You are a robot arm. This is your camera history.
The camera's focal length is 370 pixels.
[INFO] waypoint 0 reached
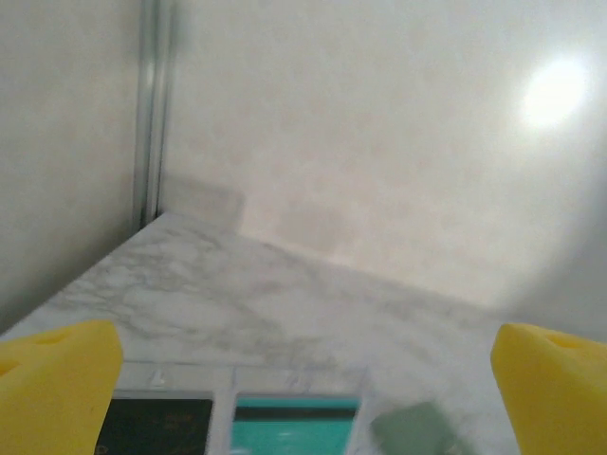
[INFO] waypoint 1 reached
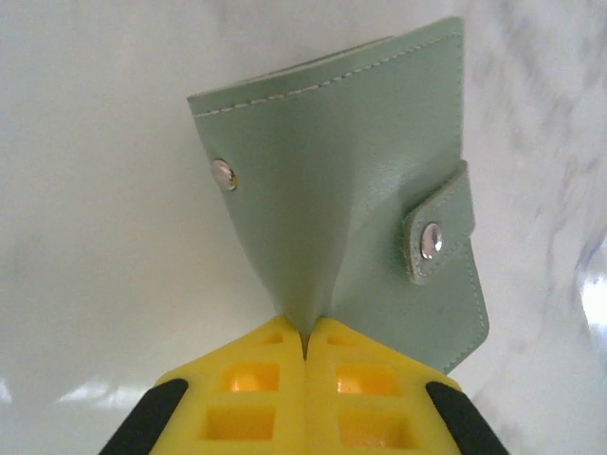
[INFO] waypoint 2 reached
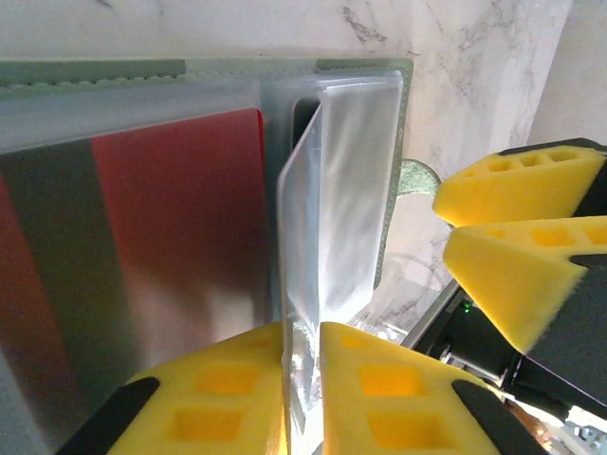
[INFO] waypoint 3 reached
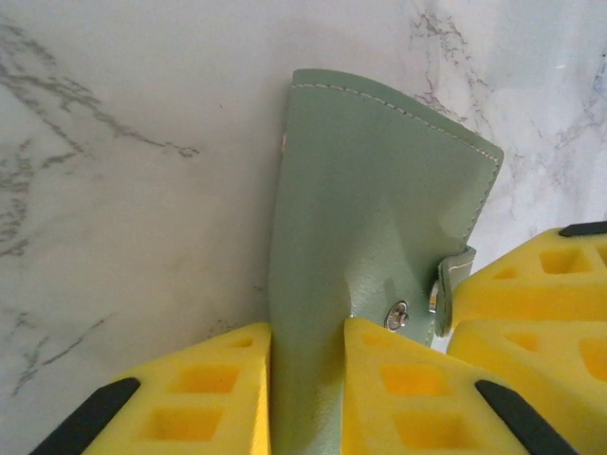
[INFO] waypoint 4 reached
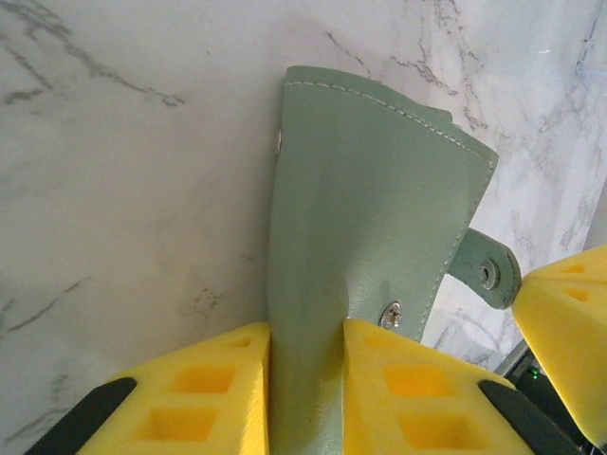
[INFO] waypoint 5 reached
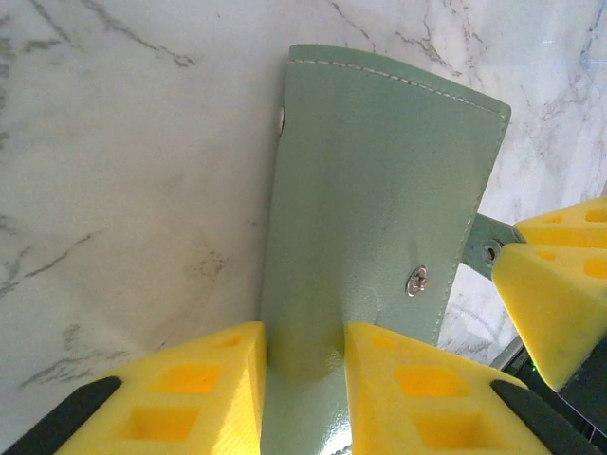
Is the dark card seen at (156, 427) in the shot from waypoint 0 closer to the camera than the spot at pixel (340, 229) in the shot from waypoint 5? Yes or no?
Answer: no
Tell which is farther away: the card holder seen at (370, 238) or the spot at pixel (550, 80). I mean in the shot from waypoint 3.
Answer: the spot at pixel (550, 80)
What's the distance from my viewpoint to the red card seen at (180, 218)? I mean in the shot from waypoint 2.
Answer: 2.9 in
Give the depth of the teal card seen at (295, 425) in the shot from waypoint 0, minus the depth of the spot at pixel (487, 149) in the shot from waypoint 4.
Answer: 5.7 in
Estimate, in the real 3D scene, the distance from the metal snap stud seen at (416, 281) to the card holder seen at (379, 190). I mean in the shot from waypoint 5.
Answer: 1.5 in
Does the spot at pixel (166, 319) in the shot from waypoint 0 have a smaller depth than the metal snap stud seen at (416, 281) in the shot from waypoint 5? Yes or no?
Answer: no
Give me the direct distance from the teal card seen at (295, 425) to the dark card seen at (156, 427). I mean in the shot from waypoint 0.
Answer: 3.5 in
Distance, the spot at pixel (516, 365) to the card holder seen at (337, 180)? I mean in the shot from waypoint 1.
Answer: 7.0 in
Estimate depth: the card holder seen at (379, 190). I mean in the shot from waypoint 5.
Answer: 3.4 in
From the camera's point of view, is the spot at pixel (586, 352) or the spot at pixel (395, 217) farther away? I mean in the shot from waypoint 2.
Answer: the spot at pixel (395, 217)
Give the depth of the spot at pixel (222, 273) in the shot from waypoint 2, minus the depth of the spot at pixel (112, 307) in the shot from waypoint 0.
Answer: -12.3 in
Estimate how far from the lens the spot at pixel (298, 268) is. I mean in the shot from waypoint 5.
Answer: 3.5 in
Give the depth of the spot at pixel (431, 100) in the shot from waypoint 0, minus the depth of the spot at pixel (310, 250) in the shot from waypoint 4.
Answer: 15.1 in
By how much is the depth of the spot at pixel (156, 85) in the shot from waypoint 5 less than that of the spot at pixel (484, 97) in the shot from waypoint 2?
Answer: 7.4 in
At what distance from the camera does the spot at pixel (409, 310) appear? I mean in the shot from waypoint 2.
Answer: 10.9 in
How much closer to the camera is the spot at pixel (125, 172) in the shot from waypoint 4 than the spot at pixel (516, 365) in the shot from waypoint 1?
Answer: 5.0 in
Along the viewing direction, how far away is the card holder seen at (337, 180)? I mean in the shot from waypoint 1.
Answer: 2.9 in
